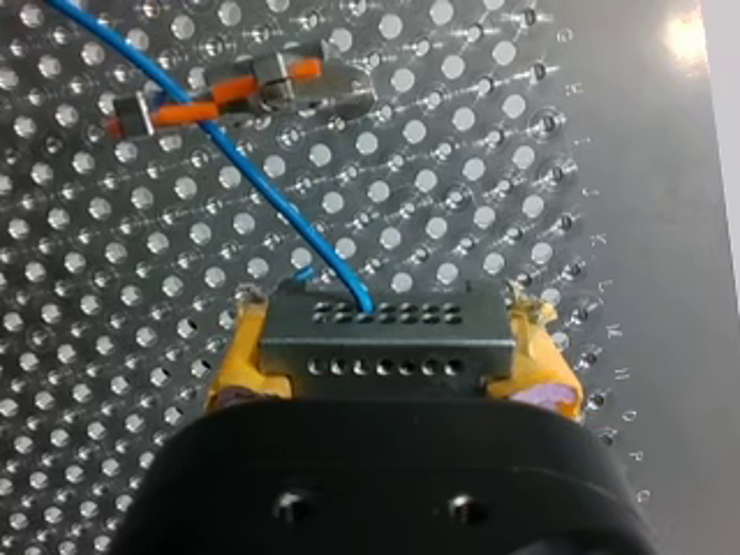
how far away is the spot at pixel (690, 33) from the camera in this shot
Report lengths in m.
About 0.259 metres.
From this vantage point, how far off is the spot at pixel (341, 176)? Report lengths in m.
About 0.290 metres.
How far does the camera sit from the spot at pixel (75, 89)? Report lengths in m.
About 0.294 metres.
